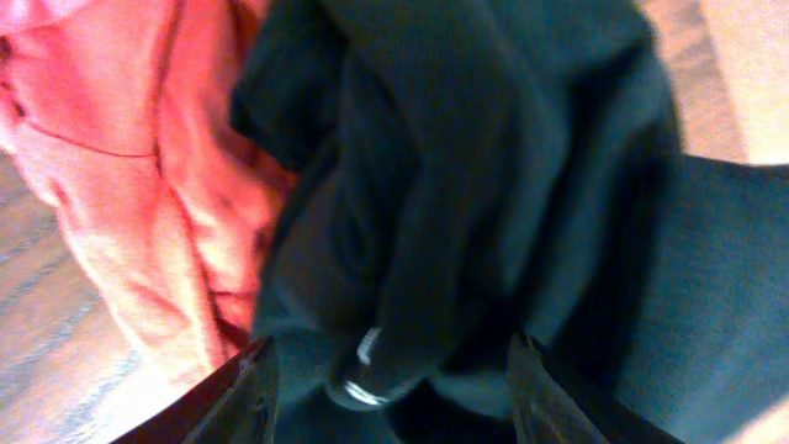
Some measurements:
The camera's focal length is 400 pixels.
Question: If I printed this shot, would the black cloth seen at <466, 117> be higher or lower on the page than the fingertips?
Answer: In the shot, the black cloth seen at <466, 117> appears higher than the fingertips.

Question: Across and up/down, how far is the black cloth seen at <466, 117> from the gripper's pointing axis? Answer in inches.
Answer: Move 0.6in right and 2.2in up.

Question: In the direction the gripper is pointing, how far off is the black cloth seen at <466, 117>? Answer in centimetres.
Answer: Still 1.1cm.

